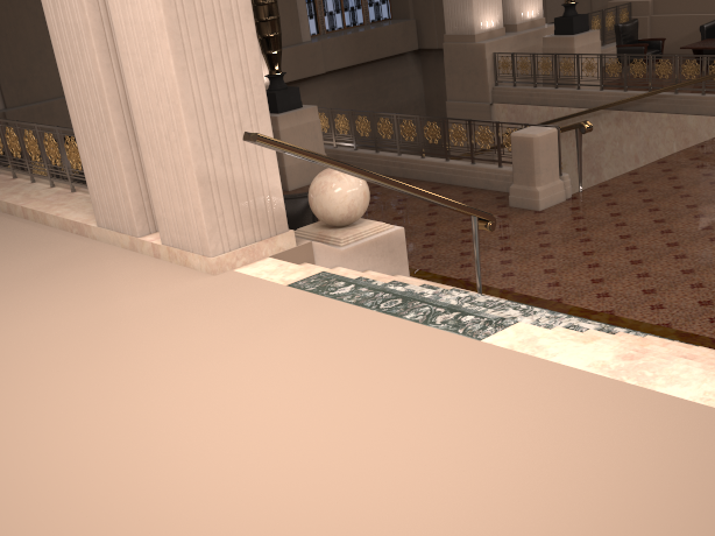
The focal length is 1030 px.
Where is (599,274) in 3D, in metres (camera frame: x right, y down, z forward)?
(2.17, 0.06, 9.27)

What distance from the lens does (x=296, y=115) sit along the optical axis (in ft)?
45.0

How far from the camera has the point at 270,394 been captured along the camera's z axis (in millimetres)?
5342

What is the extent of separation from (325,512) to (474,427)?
2.99 ft

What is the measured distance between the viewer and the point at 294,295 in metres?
6.80

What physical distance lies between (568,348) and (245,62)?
3.27 meters

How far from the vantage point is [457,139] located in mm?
12859

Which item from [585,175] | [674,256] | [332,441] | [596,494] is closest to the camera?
[596,494]

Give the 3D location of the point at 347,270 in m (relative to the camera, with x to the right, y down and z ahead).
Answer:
(-0.08, 0.03, 8.01)

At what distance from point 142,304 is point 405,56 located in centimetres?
2015

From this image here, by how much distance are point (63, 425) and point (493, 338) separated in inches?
92.5

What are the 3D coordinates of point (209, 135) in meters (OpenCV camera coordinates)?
(-1.02, -0.89, 7.27)

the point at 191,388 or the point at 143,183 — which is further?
the point at 143,183

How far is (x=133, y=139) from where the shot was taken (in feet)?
26.4

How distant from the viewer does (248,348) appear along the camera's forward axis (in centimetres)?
599

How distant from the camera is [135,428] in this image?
16.9 ft

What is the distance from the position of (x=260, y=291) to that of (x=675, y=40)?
15.4 metres

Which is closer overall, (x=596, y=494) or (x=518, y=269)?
(x=596, y=494)

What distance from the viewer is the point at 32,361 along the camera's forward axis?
6256 mm

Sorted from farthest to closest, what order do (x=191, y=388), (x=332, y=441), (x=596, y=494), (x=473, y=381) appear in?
(x=191, y=388)
(x=473, y=381)
(x=332, y=441)
(x=596, y=494)

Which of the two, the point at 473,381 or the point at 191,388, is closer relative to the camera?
the point at 473,381

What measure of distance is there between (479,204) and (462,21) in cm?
686

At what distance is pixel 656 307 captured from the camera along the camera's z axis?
837 cm
